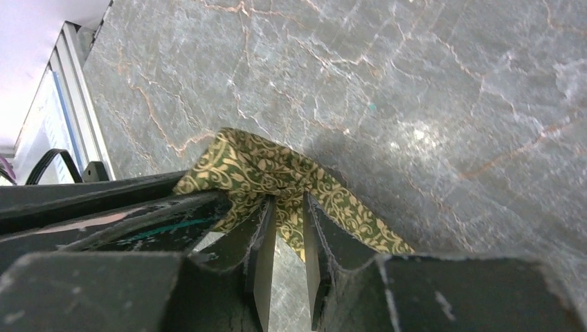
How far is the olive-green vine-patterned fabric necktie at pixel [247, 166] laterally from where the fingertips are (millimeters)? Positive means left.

+16

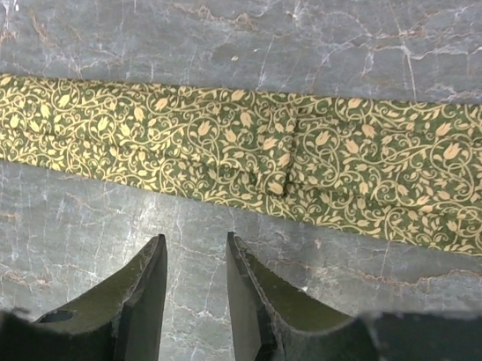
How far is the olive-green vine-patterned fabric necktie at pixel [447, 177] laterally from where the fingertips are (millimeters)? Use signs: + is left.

-115

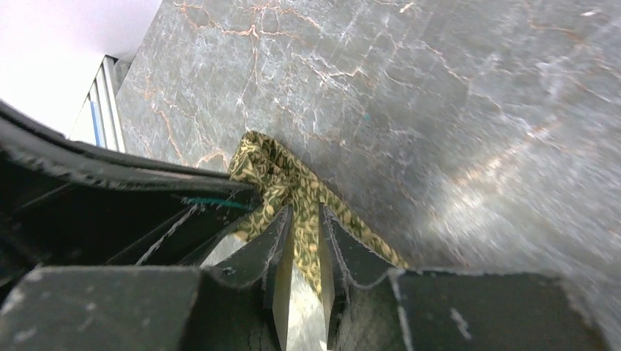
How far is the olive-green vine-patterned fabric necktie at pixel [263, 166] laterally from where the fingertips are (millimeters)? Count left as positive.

+23

